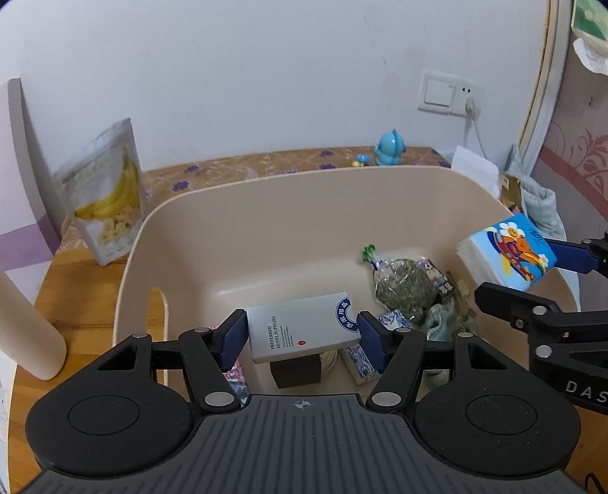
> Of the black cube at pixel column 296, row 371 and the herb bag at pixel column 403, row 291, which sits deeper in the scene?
The herb bag.
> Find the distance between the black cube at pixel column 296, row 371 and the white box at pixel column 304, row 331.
5.4 cm.
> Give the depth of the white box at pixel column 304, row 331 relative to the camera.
13.7 cm.
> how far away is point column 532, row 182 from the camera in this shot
49.6 cm.
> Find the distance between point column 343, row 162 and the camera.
49.4 cm.
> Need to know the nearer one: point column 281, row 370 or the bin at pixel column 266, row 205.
Point column 281, row 370.
